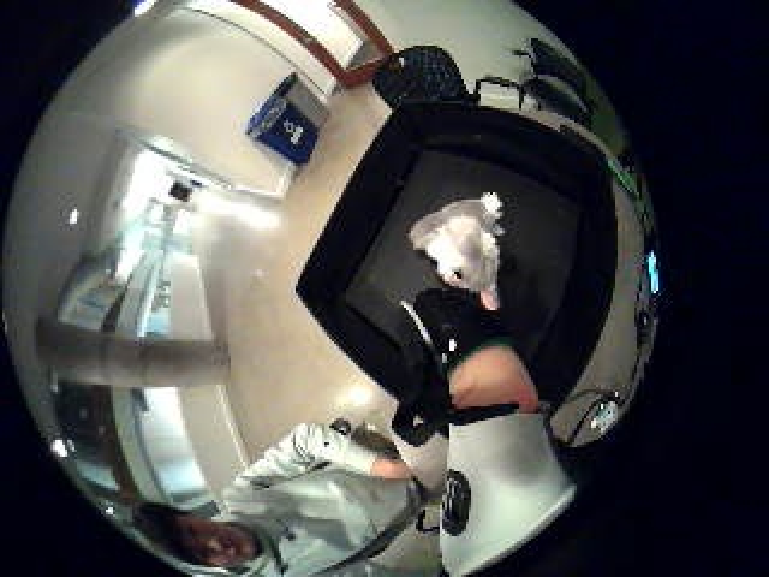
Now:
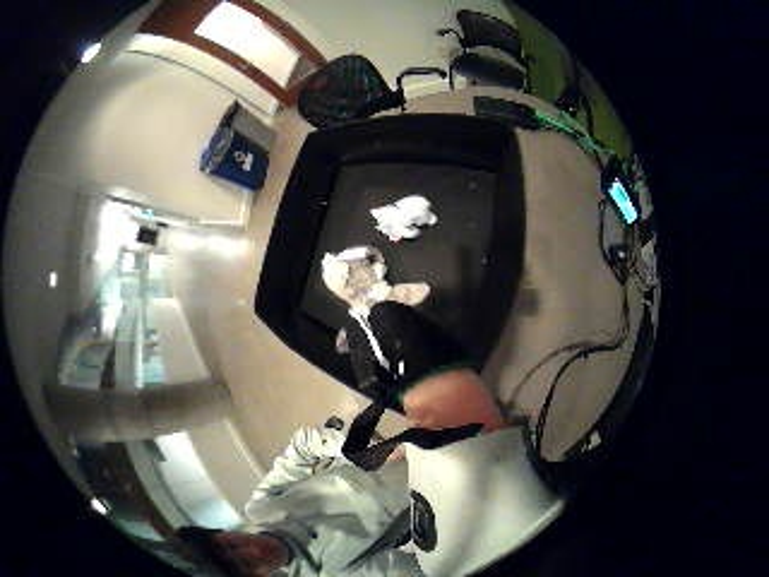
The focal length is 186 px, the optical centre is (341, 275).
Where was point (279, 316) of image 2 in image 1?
[321, 297]
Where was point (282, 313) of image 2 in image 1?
[325, 295]
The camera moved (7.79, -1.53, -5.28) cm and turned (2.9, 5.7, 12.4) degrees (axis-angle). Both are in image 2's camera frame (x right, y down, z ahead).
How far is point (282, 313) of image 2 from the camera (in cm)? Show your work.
In image 1: (325, 295)
Lens distortion: small
Corrected for the turn = (325, 295) rotated by (-2.9, -5.7, -12.4) degrees = (312, 310)
Parallax in x = 312 − 282 = 30 px
Pixels from centre = 312 − 341 = -29 px
Depth = (focal length × move right − pixels from centre × move ahead) ÷ parallax = (186 × 7.79 − (-29) × (-5.28)) ÷ 30 = (1448.94 − 153.12) ÷ 30 = 1295.82 ÷ 30 = 43.2 cm
